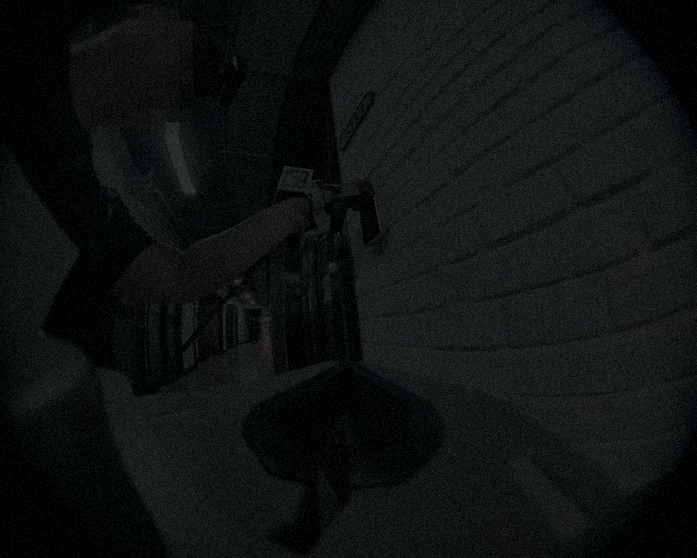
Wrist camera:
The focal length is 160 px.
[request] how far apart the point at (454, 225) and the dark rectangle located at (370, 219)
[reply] 19.6 cm
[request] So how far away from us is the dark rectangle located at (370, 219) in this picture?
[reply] 37.2 cm
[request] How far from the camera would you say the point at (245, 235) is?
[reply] 25.3 cm
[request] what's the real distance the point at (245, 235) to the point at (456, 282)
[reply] 34.9 cm
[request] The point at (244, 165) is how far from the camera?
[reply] 162.6 cm
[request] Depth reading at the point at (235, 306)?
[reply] 368.2 cm
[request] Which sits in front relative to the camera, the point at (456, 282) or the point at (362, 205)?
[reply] the point at (456, 282)
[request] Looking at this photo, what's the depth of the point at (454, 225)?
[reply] 21.9 cm
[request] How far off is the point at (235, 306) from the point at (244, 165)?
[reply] 338.0 cm
